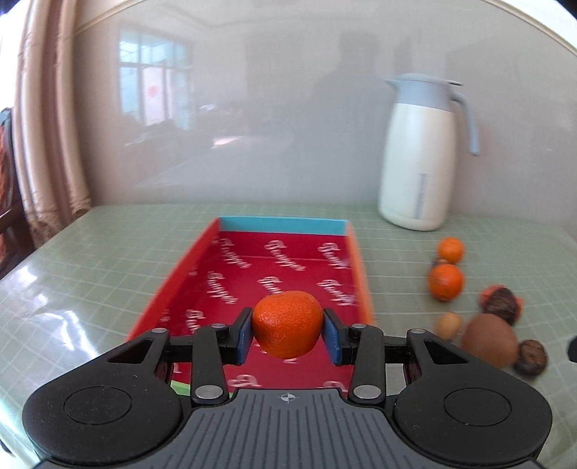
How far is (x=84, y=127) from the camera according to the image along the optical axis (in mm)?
519

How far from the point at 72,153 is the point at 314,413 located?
2.530ft

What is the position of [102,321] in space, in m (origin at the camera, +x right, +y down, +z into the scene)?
(-0.207, 0.081, 0.242)

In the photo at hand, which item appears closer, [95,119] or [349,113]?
[349,113]

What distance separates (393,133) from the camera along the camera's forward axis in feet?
1.29

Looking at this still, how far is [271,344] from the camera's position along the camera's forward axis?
0.12 m

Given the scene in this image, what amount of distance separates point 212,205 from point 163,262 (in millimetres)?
215

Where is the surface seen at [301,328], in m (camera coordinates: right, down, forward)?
(0.006, 0.036, 0.118)

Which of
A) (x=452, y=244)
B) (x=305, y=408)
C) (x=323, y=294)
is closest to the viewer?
(x=305, y=408)

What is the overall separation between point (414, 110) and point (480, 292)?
287 millimetres

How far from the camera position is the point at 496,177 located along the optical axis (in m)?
0.47

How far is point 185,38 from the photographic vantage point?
41.6 centimetres

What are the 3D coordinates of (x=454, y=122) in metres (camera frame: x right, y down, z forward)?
(0.280, -0.213, 0.354)

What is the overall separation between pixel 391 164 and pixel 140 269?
42.0 centimetres

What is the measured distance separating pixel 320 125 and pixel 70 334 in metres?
0.53

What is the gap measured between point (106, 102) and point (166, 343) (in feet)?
2.31

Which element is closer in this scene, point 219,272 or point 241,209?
point 219,272

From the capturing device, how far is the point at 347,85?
0.44m

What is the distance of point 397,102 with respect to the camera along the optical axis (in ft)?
1.23

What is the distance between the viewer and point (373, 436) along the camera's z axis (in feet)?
0.15

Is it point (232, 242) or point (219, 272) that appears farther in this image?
point (232, 242)

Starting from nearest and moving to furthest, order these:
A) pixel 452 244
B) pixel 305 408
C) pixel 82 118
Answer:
pixel 305 408 → pixel 452 244 → pixel 82 118

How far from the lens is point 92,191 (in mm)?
606
